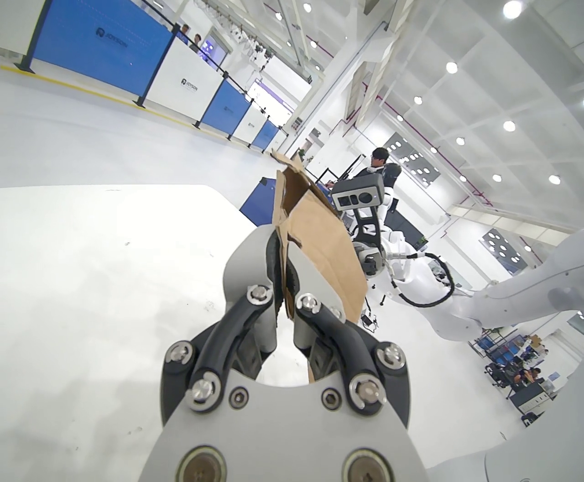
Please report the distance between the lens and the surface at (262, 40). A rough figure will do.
5.5m
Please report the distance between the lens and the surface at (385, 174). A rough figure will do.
2.1m
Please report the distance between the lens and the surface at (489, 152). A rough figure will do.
5.2m
